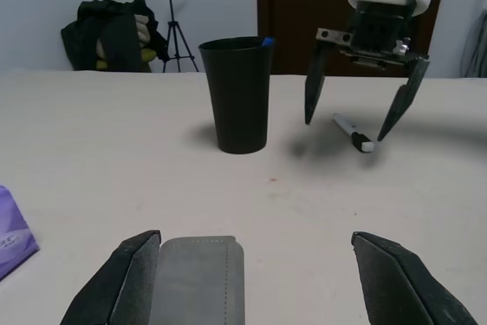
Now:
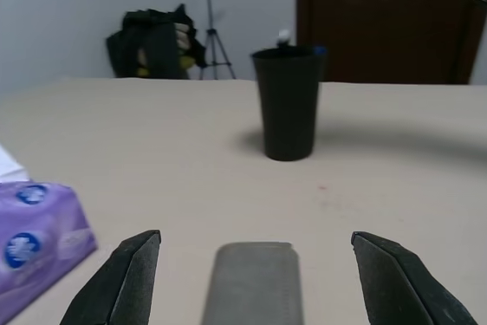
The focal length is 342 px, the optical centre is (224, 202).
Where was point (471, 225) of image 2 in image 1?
[412, 213]
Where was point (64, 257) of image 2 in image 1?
out of view
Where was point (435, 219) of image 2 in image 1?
[379, 208]
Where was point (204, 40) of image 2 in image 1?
[165, 32]
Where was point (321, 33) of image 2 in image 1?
[282, 27]
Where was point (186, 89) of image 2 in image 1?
[143, 83]
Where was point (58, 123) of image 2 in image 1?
[4, 118]
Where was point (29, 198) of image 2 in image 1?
out of view
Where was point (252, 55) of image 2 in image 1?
[199, 46]
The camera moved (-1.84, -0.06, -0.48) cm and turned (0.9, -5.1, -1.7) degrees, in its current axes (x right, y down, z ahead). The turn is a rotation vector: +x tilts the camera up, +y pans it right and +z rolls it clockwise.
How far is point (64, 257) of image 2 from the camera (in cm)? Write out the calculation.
Match in image 1: out of view, so can't triangulate
Estimated depth ~ 25.9 cm
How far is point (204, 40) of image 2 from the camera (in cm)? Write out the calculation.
Match in image 1: (165, 32)
Lens distortion: small
Corrected for the turn = (165, 32) rotated by (-0.9, 5.1, 1.7) degrees = (201, 39)
Shift in x = 201 - 204 = -3 px, too small to triangulate
Estimated depth ~ 233.2 cm
